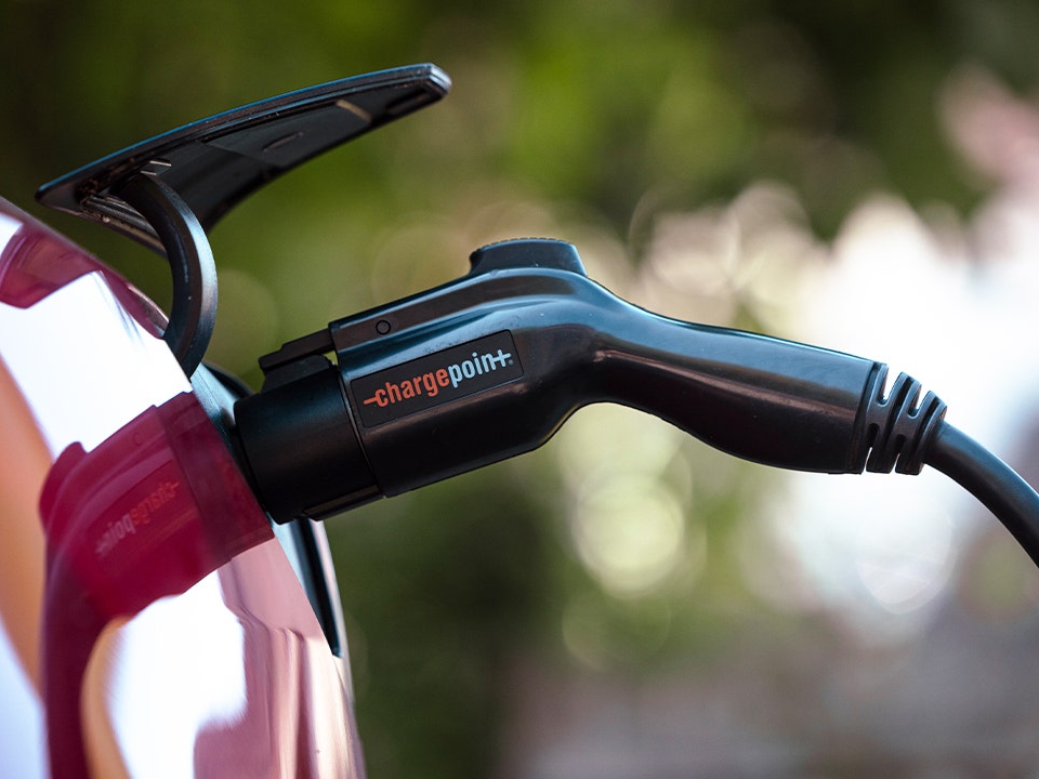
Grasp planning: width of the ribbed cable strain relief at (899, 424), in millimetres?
Best guess: 38 mm.
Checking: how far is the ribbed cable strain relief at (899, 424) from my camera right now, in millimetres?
699 mm or so.
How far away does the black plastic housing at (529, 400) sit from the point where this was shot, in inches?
About 25.5 in from the camera.
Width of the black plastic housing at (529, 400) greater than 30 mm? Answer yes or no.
yes
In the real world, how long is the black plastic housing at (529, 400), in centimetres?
It's about 23.1 cm long.
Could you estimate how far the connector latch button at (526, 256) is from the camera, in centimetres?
67.9 cm.
